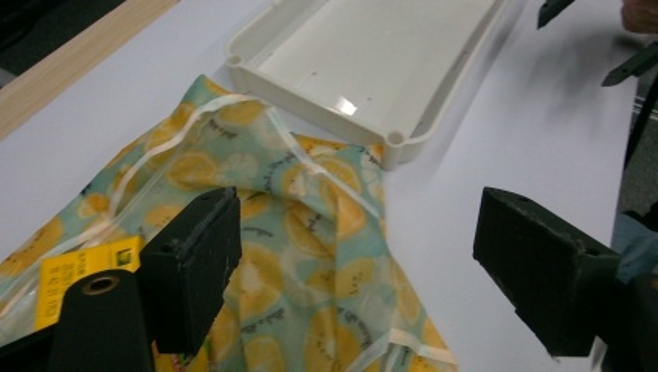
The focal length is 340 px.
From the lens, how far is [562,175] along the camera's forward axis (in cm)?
29.2

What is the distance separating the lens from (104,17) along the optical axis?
0.42m

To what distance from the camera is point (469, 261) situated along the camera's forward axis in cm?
25.6

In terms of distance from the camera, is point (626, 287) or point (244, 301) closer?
point (626, 287)

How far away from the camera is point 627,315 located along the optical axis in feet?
0.20

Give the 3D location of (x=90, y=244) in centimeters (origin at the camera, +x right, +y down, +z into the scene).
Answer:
(-16.9, 4.1, 23.7)

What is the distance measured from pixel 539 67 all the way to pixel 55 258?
43.1 centimetres

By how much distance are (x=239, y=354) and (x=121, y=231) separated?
0.415 feet

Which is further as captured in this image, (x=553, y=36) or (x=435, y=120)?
(x=553, y=36)

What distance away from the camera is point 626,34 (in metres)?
0.38

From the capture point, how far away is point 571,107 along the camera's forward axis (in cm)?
32.9

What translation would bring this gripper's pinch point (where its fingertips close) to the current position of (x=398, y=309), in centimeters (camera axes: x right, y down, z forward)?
(3.0, 6.3, 8.0)

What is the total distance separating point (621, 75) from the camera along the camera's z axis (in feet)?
0.89

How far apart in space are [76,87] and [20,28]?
5.157 feet

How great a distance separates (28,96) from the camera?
35.5 cm

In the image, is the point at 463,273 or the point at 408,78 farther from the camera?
the point at 408,78

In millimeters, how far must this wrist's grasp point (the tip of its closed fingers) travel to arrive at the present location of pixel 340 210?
95

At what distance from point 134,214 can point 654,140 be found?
1.48 m

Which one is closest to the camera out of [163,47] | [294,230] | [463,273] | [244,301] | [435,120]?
[244,301]

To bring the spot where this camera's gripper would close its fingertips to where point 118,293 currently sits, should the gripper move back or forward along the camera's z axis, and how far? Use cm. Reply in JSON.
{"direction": "back", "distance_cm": 5.4}

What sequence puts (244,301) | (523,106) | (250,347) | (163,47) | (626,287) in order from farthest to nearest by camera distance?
1. (163,47)
2. (523,106)
3. (244,301)
4. (250,347)
5. (626,287)

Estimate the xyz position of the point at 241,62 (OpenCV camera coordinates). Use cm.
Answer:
(-7.9, -11.1, 30.0)

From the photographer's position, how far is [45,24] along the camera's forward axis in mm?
1430

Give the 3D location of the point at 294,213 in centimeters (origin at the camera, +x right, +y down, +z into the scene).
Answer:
(-2.4, 1.9, 23.5)

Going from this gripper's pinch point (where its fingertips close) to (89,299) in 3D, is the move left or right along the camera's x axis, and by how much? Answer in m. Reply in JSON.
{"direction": "left", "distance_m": 0.051}

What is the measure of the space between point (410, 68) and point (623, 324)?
1.068 feet

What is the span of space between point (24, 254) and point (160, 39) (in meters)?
0.26
